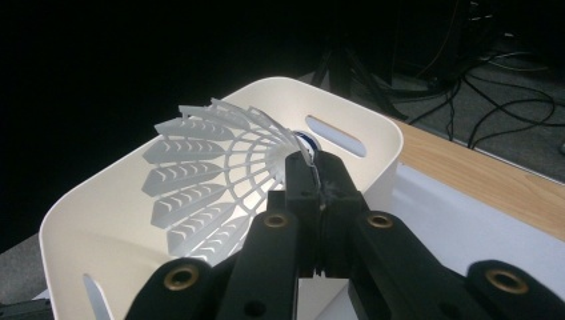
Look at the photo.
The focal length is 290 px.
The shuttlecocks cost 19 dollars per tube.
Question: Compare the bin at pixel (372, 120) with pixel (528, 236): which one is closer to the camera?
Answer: The bin at pixel (372, 120)

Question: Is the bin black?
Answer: No, it's off-white.

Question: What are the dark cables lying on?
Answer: The floor.

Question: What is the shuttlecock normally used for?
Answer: Playing badminton.

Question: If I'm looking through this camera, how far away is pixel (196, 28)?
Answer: About 109.2 centimetres

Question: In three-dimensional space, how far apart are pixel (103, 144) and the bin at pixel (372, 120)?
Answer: About 113.0 centimetres

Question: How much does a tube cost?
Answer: A tube costs 19 dollars.

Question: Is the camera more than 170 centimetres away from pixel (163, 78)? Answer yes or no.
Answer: No

